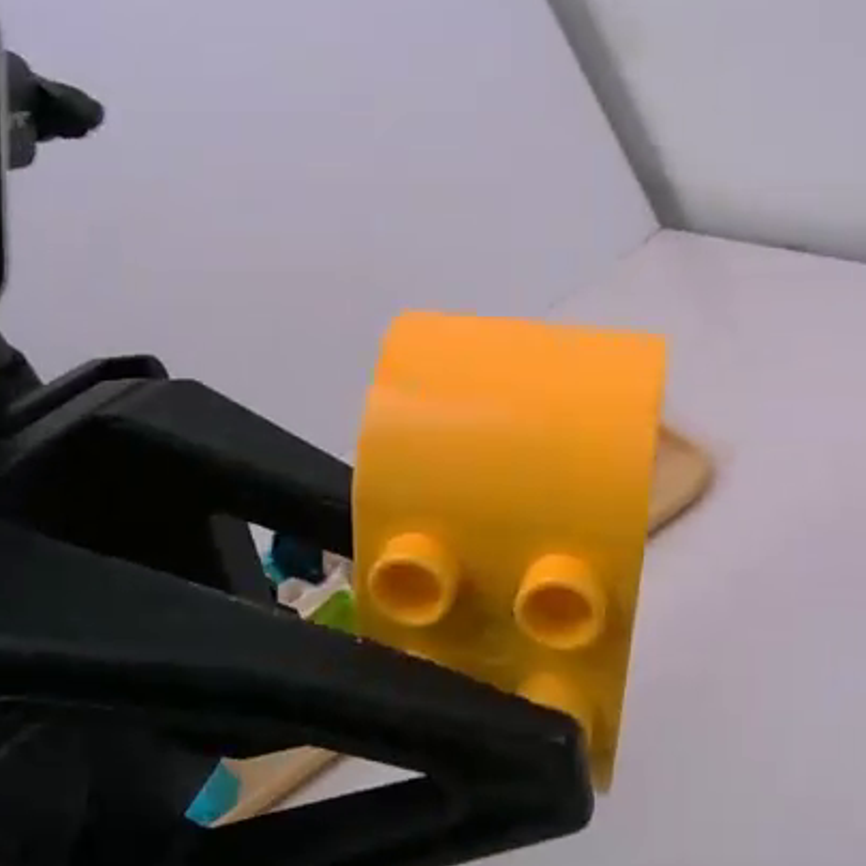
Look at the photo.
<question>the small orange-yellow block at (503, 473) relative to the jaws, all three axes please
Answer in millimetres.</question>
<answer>right: 2; up: 31; forward: 6</answer>
